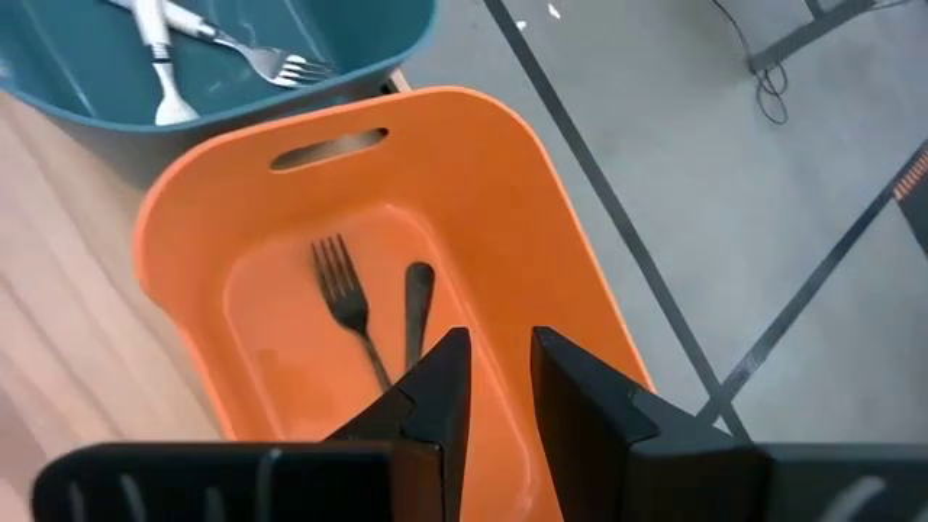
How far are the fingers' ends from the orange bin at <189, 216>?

The orange bin at <189, 216> is 15.8 centimetres away.

